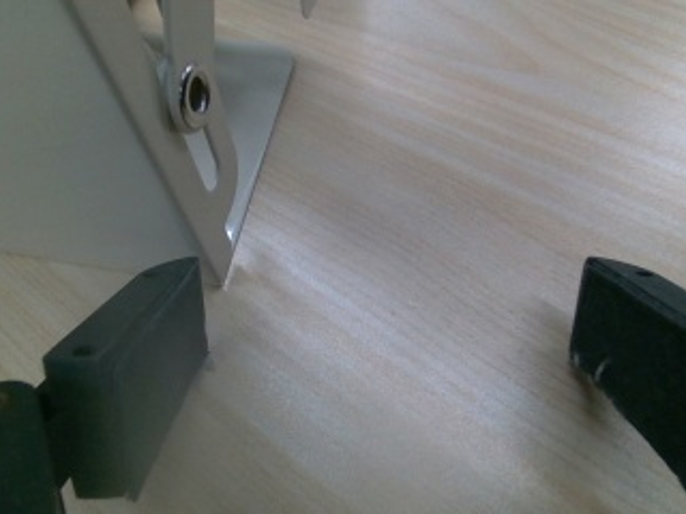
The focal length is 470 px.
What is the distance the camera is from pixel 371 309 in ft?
0.359

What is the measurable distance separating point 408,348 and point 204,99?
0.066 m

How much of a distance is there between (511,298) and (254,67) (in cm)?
10.5

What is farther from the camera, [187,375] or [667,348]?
[187,375]

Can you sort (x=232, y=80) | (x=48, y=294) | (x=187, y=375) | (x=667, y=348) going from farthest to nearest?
(x=232, y=80)
(x=48, y=294)
(x=187, y=375)
(x=667, y=348)

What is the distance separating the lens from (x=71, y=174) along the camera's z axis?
79 mm

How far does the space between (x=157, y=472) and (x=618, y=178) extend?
0.134 meters

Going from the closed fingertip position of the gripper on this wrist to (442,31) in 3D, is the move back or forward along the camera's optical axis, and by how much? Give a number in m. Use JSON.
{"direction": "forward", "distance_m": 0.044}

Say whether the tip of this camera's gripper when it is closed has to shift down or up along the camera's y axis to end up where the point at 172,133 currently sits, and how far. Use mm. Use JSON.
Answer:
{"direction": "up", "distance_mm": 26}

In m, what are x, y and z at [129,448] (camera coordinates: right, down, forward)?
(-0.029, 0.026, 0.063)

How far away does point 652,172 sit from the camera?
12.7 cm

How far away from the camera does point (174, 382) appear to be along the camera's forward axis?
79 mm

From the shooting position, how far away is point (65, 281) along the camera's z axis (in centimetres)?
11.4

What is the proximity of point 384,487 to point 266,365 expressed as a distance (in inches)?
1.38

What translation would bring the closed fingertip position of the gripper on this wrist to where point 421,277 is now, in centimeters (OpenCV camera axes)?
(0.9, -0.1, 0.1)

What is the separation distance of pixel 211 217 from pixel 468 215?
0.215ft

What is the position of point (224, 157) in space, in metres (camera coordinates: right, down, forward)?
(-0.024, -0.020, 0.095)

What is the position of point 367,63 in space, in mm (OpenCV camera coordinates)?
(8, -62, 149)

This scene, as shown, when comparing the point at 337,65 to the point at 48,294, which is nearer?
the point at 48,294

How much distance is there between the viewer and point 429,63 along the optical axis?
149mm

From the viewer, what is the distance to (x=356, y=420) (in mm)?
98

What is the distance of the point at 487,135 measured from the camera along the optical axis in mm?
134

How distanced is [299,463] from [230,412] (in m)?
0.018

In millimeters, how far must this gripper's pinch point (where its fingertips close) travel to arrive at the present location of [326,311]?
15

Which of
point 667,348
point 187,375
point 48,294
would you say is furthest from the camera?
point 48,294

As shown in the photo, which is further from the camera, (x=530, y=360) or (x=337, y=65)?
(x=337, y=65)

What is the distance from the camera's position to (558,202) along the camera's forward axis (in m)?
0.123
